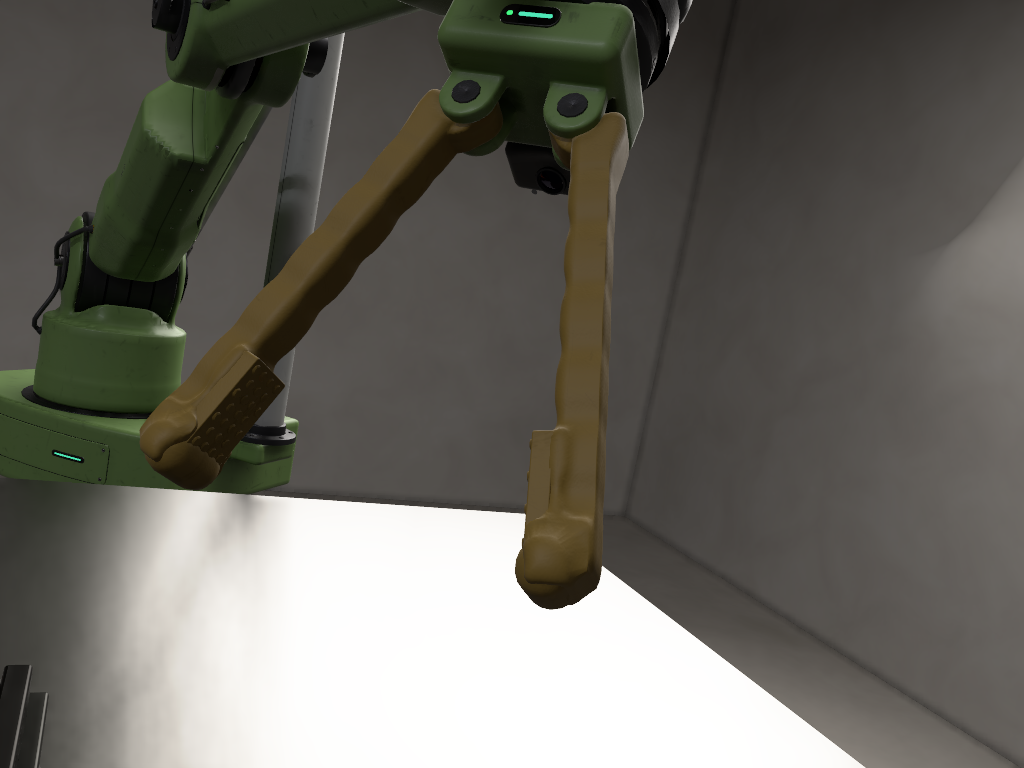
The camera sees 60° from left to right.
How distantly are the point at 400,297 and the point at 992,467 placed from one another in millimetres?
2514

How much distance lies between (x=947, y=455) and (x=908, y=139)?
1237mm

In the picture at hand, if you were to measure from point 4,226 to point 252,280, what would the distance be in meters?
0.95

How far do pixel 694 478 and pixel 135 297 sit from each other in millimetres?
3535

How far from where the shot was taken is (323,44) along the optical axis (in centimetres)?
80.8

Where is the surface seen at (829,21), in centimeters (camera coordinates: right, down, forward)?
(139.6, -159.4, 387.8)

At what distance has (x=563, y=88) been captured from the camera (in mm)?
265

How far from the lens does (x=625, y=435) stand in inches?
187.00

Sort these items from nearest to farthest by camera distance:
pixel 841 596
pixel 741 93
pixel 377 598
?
pixel 377 598
pixel 841 596
pixel 741 93

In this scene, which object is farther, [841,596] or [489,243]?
[489,243]

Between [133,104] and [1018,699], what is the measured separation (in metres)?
3.81

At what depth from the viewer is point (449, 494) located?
14.431 feet

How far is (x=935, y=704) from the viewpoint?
9.838ft

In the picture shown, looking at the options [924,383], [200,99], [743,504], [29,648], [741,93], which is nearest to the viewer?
[29,648]

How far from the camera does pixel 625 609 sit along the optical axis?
0.80 meters

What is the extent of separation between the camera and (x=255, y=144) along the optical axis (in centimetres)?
372.6

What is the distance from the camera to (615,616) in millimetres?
781

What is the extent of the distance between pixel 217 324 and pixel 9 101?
44.53 inches

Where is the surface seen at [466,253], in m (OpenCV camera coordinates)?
(-0.216, -0.621, 4.193)

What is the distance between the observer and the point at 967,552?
296.2 centimetres

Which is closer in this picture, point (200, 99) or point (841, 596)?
point (200, 99)

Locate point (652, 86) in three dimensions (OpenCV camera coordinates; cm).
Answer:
(70.4, -149.0, 441.7)
